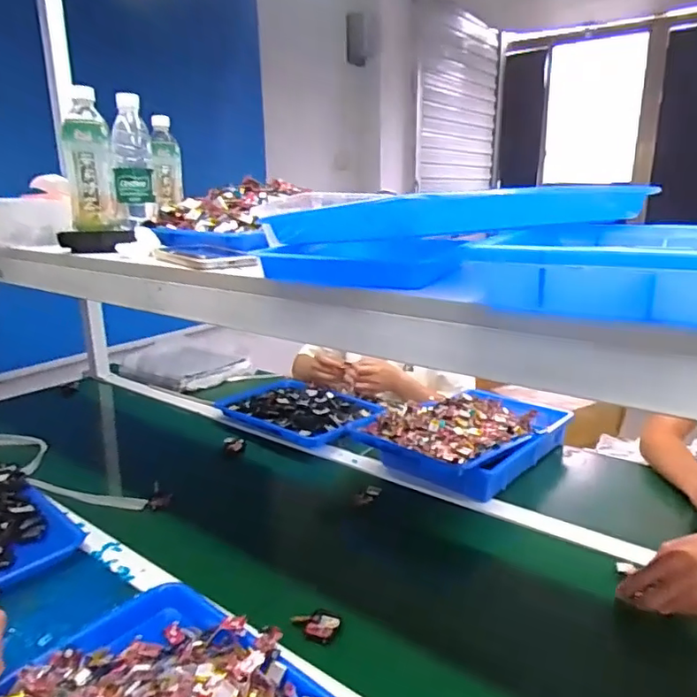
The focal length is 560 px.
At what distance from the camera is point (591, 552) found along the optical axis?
2.491 ft

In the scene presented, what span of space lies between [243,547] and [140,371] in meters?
0.650

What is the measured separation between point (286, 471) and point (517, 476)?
1.348ft

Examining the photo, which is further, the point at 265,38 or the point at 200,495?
the point at 265,38

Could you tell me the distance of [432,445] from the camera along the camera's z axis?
0.879m

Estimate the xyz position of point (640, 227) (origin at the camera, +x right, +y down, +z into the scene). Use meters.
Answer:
(0.277, -0.114, 0.530)

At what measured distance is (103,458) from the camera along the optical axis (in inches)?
61.02

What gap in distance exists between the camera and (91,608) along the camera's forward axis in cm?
68.8

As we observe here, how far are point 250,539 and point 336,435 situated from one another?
9.50 inches

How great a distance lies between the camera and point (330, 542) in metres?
1.049

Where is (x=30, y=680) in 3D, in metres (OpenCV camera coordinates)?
(-0.301, 0.314, 0.530)

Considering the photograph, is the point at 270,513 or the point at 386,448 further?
the point at 270,513

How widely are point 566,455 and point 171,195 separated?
0.889m

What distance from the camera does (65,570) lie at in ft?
2.372

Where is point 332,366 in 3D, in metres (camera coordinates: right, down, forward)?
(-0.037, 0.041, 1.259)

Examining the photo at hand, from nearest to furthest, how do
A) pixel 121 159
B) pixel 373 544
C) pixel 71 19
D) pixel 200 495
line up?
1. pixel 121 159
2. pixel 200 495
3. pixel 373 544
4. pixel 71 19

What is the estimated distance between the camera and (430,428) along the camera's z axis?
934 mm

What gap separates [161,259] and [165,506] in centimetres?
44.9

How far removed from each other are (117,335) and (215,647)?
3.884 feet

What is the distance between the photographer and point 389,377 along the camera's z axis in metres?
1.235

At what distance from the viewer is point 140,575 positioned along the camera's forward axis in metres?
0.742

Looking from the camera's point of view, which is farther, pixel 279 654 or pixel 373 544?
pixel 373 544

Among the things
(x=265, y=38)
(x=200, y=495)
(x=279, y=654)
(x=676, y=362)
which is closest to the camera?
(x=676, y=362)
